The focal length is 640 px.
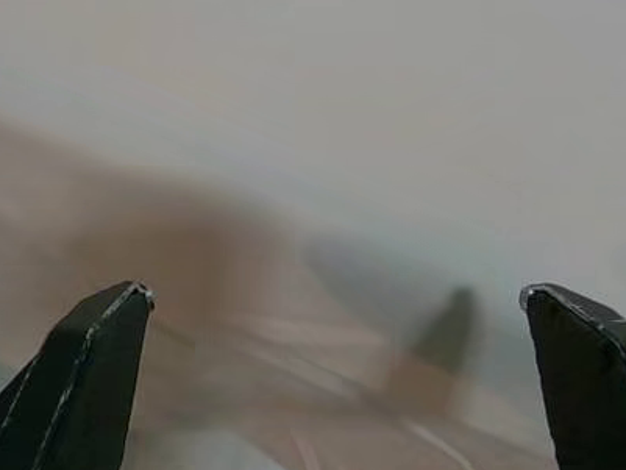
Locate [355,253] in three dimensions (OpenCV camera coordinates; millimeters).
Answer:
(8, 4, 123)

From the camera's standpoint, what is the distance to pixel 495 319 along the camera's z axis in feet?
0.398

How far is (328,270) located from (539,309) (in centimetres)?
4.2

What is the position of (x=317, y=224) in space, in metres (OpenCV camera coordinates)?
(0.001, -0.002, 0.121)

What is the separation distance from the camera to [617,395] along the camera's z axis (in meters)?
0.079

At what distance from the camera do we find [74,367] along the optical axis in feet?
0.252

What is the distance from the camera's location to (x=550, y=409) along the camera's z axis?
0.102m

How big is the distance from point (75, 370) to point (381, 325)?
7.7 cm

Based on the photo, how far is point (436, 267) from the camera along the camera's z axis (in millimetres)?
119

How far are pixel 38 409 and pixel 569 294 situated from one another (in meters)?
0.078

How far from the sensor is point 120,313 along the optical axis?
94 millimetres

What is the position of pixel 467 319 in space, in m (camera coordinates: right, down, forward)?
(0.030, 0.016, 0.124)

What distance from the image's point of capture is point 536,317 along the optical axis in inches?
4.05

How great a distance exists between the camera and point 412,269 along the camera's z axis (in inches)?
4.79

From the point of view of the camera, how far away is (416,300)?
0.413ft
